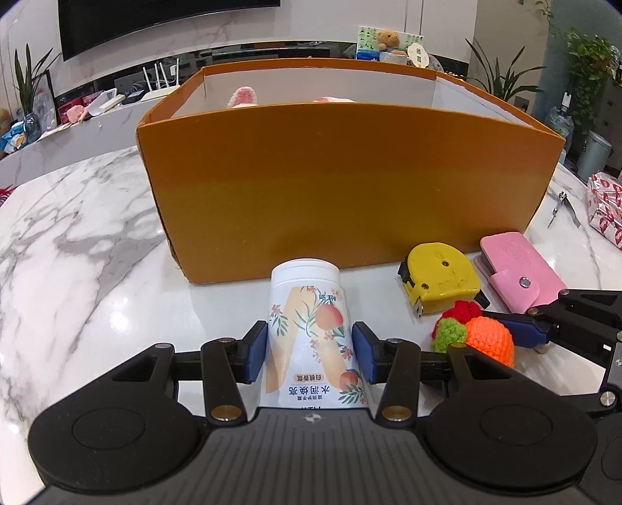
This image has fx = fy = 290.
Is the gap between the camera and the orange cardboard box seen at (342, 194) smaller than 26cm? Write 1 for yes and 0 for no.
1

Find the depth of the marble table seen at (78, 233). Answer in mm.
Roughly 236mm from the viewpoint.

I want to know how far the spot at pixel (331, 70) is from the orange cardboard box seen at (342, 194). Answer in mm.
roughly 221mm

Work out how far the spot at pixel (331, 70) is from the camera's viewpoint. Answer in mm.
Roughly 284mm.

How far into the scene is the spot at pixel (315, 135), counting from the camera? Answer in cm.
It's 13.2cm away.

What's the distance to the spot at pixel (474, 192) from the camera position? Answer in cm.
17.5cm.

